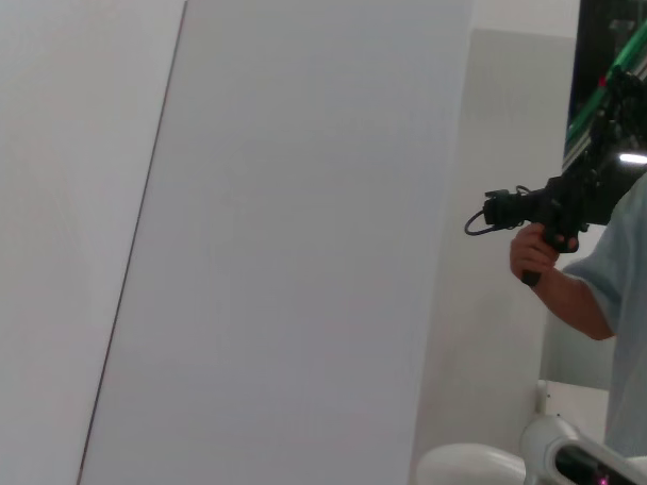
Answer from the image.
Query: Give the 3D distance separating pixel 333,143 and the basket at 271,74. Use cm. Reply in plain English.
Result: I don't see the basket anywhere in the frame.
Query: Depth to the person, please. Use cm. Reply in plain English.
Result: The distance between the lens and the person is 107.0 cm.
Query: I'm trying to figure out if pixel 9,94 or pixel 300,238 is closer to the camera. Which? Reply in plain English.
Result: Checking pixel 9,94 against pixel 300,238, the one with less depth is pixel 9,94.
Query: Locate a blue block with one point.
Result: I can't see the blue block here.
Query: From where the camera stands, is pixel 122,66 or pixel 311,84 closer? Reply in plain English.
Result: In the depth comparison of pixel 122,66 and pixel 311,84, the closer one is pixel 122,66.
